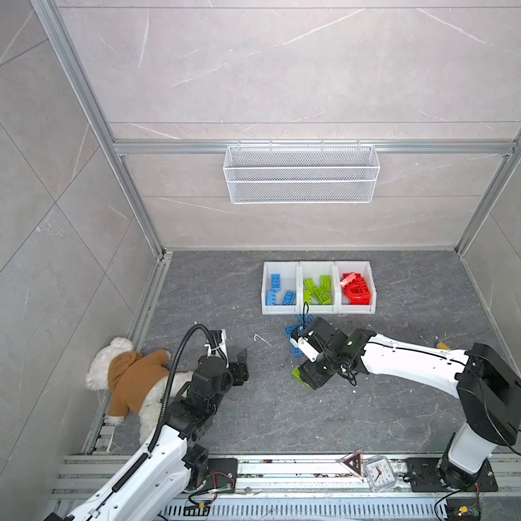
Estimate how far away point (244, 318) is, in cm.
103.5
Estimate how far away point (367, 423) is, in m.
0.83
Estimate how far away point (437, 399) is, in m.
0.87
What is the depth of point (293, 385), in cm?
89.5
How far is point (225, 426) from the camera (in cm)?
82.7
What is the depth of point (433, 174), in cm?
102.9
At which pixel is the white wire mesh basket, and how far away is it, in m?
(349, 178), 0.900 m
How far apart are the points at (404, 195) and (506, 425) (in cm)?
80.7
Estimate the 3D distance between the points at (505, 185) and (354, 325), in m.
0.66
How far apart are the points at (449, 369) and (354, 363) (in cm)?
18.1
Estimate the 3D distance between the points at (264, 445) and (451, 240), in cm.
101.0
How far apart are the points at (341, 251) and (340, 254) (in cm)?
2.8
